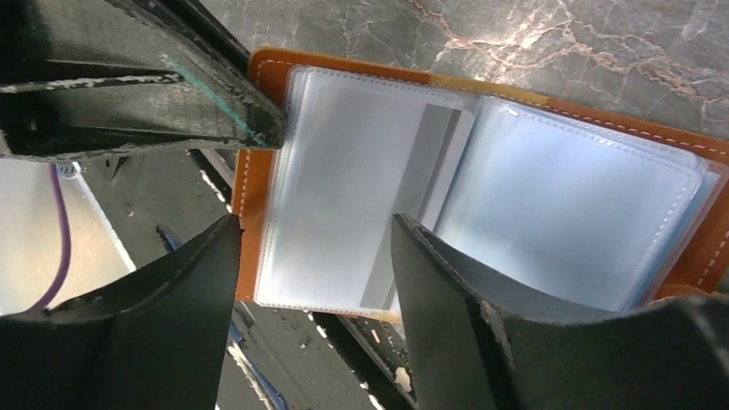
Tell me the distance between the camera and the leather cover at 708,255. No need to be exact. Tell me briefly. It's roughly 12 centimeters from the lens.
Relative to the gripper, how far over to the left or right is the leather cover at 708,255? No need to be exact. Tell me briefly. Roughly 11 centimeters to the right.
